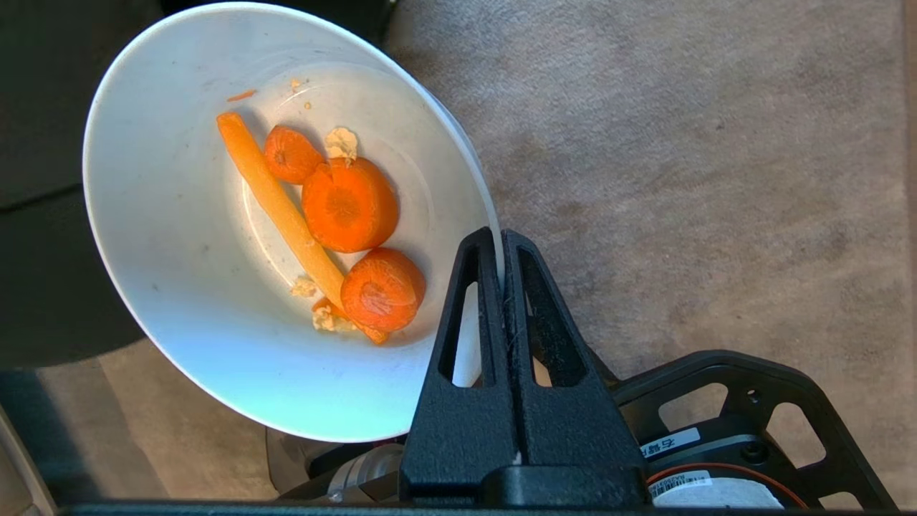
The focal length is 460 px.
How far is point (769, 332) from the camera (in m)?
0.717
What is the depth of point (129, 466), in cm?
108.2
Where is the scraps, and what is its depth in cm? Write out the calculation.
Pixel: (344, 208)
Edges: (339, 157), (360, 251)
Apparent size = √((360 - 339)² + (251 - 157)²) = 96 px
Real size ≈ 3.0 cm
Distance from the camera = focal length × real size / apparent size = 460 × 3.0 / 96 = 14.4 cm
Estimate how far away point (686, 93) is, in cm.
63.6
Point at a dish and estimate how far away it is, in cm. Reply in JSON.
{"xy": [178, 287], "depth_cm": 14.8}
